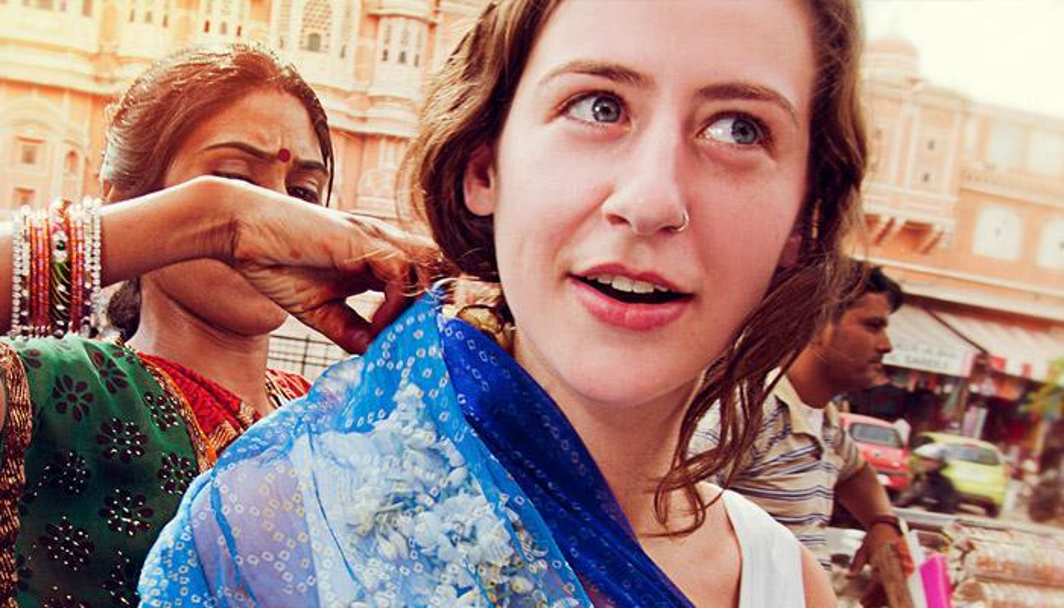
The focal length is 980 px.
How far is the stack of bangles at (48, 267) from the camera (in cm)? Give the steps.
Endpoints: (60, 200), (51, 337)
Real span ≈ 13.1 cm
Span in the image = √((60 − 51)² + (337 − 200)²) = 137 px
Depth = focal length × real span ÷ span in the image = 980 × 13.1 ÷ 137 = 93.7 cm
